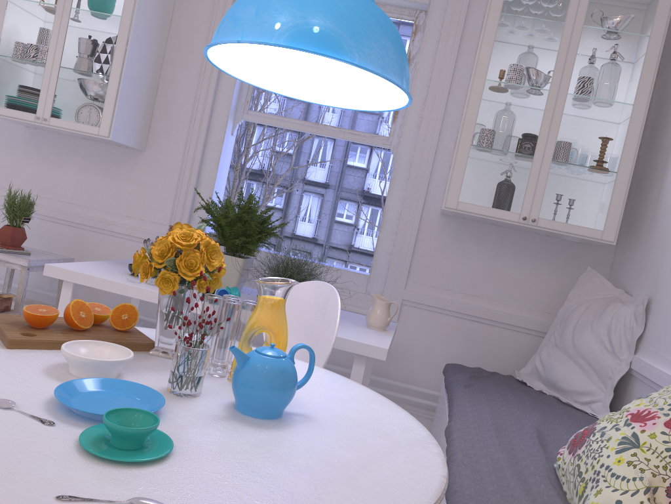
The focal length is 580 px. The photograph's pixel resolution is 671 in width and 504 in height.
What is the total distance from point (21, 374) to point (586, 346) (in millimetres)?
2326

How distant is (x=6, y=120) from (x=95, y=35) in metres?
0.81

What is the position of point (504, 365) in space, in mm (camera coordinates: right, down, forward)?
(931, 625, 3194)

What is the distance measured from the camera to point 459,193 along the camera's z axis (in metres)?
2.83

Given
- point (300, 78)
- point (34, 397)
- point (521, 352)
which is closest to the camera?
point (34, 397)

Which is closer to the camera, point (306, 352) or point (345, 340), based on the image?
point (306, 352)

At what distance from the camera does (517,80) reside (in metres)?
2.78

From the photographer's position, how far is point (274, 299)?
1387 mm

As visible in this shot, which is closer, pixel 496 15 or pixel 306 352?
pixel 306 352

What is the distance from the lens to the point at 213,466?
937mm

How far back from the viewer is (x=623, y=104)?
2.71m

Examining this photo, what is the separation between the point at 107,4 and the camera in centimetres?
311

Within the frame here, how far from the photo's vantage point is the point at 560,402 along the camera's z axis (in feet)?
8.55

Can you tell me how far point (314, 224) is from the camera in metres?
6.75

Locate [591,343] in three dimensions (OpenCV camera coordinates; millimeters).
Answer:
(1165, 416, 2645)

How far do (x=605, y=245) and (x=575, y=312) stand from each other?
49 centimetres

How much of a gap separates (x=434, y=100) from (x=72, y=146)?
86.8 inches

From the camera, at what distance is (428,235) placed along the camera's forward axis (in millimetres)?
3248

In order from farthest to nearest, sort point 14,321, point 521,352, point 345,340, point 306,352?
point 521,352 > point 345,340 > point 306,352 > point 14,321

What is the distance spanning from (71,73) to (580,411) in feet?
10.0

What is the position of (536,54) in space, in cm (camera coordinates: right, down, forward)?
(96, -94, 277)

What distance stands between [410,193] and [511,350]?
103 centimetres

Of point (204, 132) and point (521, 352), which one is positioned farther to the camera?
point (204, 132)
